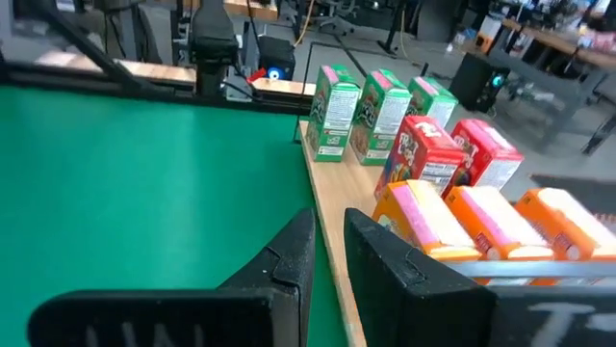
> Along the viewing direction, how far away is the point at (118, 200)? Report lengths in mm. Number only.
393
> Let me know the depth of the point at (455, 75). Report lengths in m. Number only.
3.372
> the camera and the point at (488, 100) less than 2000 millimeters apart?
No
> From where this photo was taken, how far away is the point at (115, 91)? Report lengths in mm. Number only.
589
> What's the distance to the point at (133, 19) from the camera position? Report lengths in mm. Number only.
1542
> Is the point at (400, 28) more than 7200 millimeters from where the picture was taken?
No
